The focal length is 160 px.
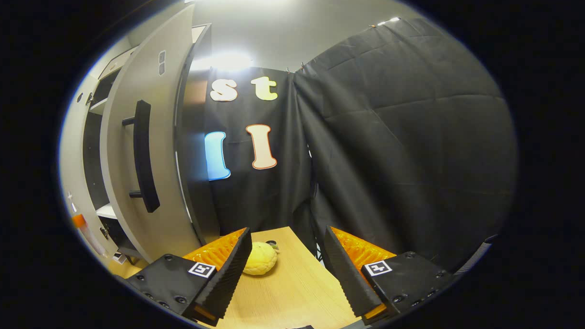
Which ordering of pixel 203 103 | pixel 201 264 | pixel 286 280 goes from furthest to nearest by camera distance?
pixel 203 103 > pixel 286 280 > pixel 201 264

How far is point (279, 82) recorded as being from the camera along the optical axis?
106.2cm

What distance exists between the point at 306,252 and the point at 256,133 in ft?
2.567

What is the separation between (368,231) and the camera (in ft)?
2.036

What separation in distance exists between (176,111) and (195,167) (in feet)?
0.660

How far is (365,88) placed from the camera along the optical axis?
0.586 meters

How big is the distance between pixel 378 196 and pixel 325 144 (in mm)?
458

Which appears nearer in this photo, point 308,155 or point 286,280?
point 286,280

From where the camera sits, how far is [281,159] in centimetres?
99.4

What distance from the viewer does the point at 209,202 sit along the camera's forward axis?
1.654ft

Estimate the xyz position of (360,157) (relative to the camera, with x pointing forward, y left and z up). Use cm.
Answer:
(68.2, -32.5, 3.7)

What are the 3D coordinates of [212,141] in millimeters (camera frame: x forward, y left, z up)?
(728, 424, 140)

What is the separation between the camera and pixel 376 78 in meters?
0.518

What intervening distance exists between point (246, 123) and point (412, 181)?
3.034 feet

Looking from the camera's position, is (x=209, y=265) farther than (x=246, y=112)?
No

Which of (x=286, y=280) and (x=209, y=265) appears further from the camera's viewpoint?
(x=286, y=280)

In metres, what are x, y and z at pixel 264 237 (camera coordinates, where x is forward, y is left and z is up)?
(0.744, 0.148, -0.455)

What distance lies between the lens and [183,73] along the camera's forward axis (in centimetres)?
24.1

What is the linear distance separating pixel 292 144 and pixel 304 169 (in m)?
0.210

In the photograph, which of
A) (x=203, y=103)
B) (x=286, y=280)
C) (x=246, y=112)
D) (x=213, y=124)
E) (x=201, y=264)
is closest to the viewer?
(x=201, y=264)

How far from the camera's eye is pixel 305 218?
3.318 feet

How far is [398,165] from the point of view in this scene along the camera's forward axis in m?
0.511

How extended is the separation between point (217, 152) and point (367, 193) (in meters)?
0.789
